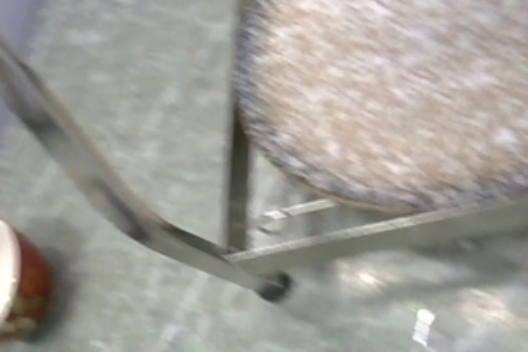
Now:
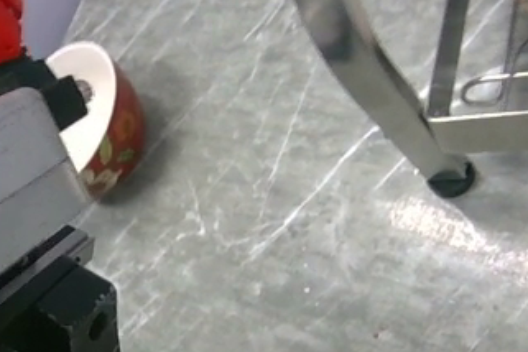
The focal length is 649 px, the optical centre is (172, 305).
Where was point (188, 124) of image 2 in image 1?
[82, 267]
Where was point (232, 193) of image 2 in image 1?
[123, 319]
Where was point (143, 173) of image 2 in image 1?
[54, 313]
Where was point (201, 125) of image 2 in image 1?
[92, 267]
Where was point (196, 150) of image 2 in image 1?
[91, 288]
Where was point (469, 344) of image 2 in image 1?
out of view
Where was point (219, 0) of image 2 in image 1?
hidden
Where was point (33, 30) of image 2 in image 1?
out of view
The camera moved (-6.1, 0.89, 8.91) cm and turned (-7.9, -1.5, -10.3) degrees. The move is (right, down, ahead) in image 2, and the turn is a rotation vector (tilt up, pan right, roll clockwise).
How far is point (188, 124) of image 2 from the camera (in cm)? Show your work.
In image 1: (82, 267)
Lens distortion: small
Corrected for the turn = (82, 267) rotated by (7.9, 1.5, 10.3) degrees = (114, 162)
Parallax in x = 114 - 188 = -74 px
Pixels from centre = 114 - 172 = -58 px
Depth = (focal length * move right - pixels from centre * move ahead) / parallax = (649 * (-6.1) - (-58) * 8.91) / (-74) = (-3958.9 - (-516.78)) / (-74) = -3442.12 / (-74) = 46.5 cm
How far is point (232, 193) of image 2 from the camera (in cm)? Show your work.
In image 1: (123, 319)
Lens distortion: small
Corrected for the turn = (123, 319) rotated by (7.9, 1.5, 10.3) degrees = (146, 222)
Parallax in x = 146 - 232 = -86 px
Pixels from centre = 146 - 172 = -26 px
Depth = (focal length * move right - pixels from centre * move ahead) / parallax = (649 * (-6.1) - (-26) * 8.91) / (-86) = (-3958.9 - (-231.66)) / (-86) = -3727.24 / (-86) = 43.3 cm
